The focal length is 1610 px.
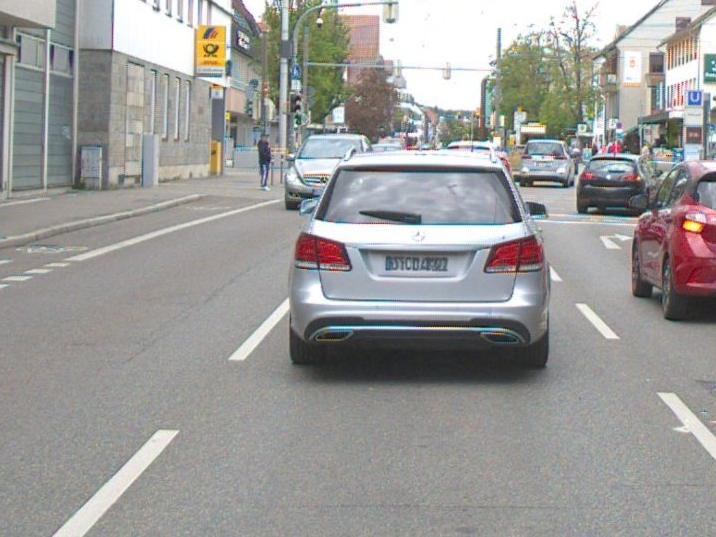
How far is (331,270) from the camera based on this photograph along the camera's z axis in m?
10.4

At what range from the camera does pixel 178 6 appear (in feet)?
173

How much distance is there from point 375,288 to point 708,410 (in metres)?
2.20

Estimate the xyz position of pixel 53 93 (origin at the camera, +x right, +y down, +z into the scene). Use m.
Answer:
(-7.37, -4.06, 39.48)

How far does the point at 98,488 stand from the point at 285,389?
2.98 meters

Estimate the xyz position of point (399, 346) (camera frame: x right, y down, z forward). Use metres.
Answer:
(0.26, 0.46, 10.26)

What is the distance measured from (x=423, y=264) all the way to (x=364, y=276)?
375 mm

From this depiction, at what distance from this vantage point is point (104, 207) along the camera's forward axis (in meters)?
35.6

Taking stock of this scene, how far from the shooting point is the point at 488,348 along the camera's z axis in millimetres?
10307

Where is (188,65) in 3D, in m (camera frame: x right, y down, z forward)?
(-5.75, -6.60, 55.15)

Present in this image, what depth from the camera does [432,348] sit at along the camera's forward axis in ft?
34.1

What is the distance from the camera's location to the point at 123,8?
142 feet

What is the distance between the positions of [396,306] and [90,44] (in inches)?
1325

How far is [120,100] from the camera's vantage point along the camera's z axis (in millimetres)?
43602

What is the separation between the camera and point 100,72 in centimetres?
4267

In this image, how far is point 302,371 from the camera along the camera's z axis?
11257 millimetres
